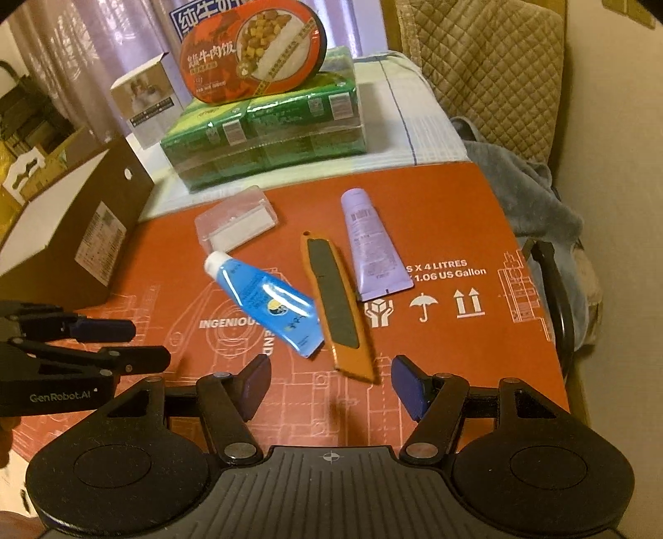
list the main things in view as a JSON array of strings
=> ["black gripper", "orange printed board", "blue tube with white cap", "lilac tube", "orange-yellow tool with dark strip", "clear plastic case", "cardboard box", "green plastic-wrapped pack", "orange food bowl", "small box", "curtain", "chair with quilted cover"]
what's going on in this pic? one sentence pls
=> A black gripper faces a table with an orange printed board holding two tubes, a clear plastic case and a long orange-yellow tool, with boxes and packaged goods behind and to the left.
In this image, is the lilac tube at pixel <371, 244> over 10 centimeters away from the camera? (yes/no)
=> Yes
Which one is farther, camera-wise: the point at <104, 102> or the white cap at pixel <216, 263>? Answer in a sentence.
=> The point at <104, 102>, it's more distant.
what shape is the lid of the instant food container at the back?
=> round
